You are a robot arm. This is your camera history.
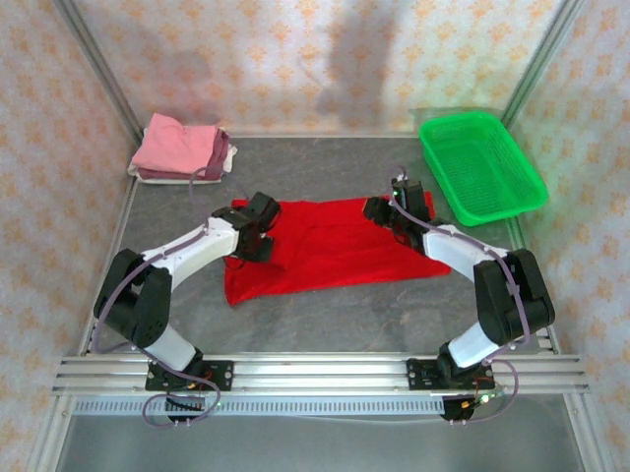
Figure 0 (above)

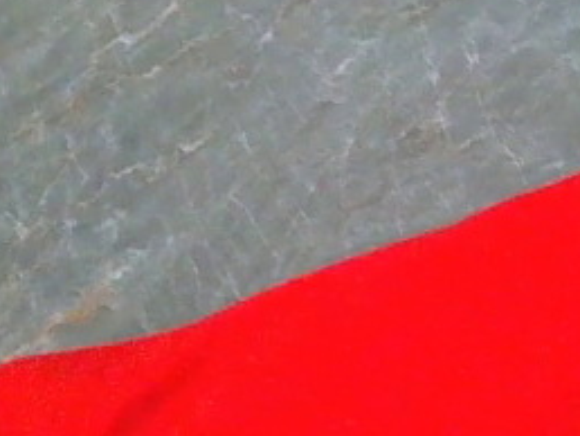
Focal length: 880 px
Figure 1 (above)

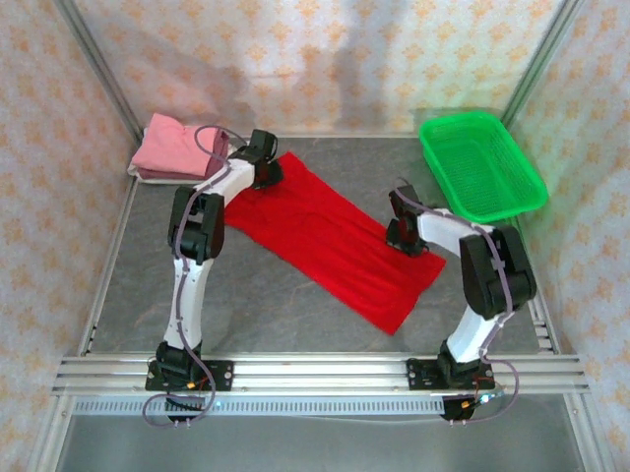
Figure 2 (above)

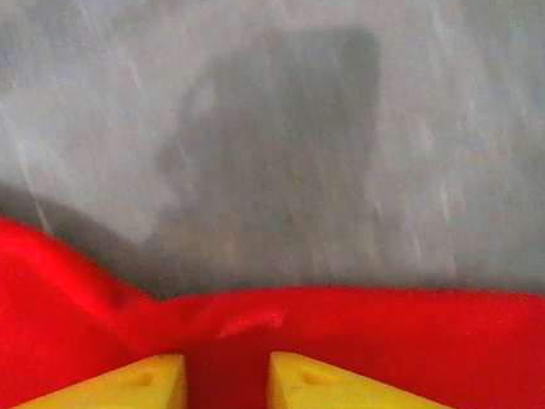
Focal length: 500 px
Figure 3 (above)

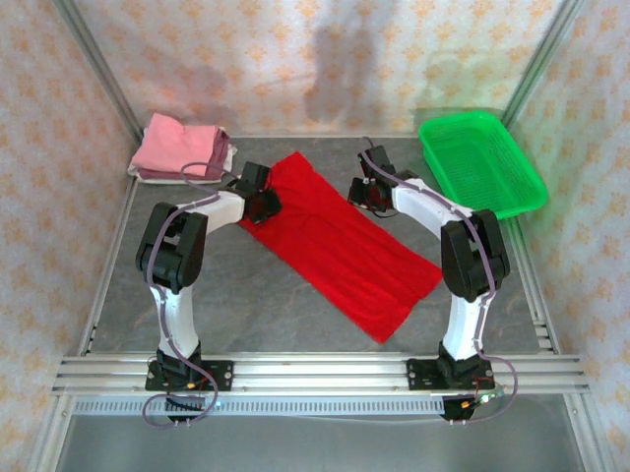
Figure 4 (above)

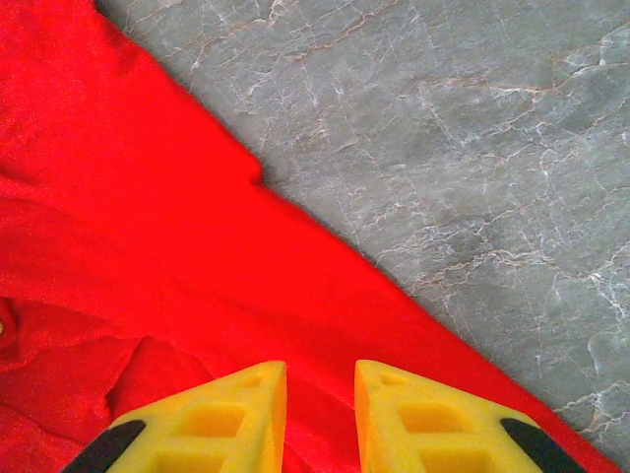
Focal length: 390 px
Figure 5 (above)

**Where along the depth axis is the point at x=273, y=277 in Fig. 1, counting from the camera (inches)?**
Approximately 10.2 inches.

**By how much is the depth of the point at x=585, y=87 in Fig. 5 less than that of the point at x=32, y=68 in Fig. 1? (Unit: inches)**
9.6 inches.

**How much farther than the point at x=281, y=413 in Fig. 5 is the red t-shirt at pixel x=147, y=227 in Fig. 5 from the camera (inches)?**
Approximately 4.4 inches.

